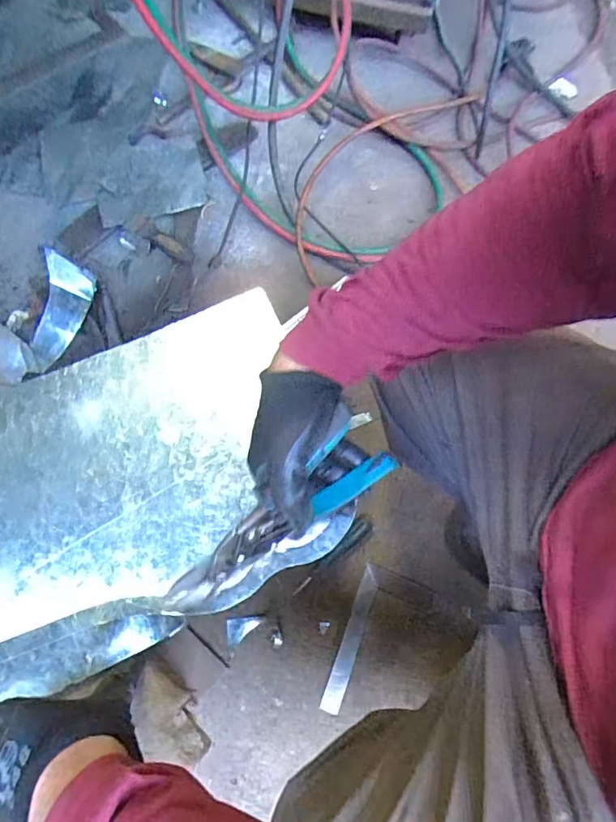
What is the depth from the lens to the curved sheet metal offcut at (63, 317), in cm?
81.2
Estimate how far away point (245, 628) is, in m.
0.70
